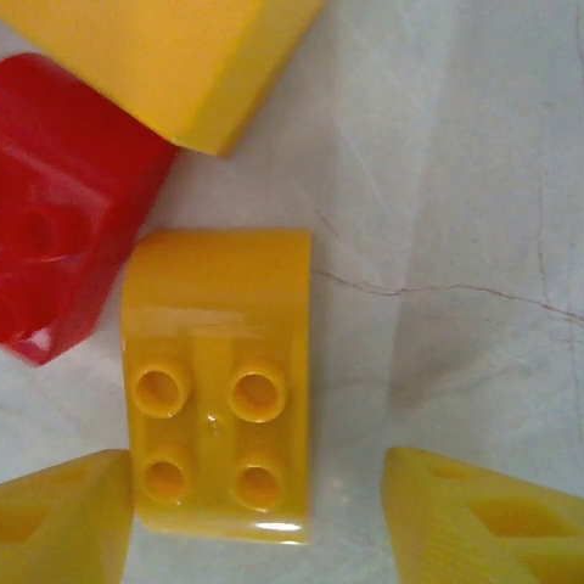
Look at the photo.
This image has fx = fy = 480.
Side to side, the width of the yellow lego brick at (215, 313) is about 3.0 cm.
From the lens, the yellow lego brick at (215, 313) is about 7.9 cm away.
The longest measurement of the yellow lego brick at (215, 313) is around 5.7 cm.
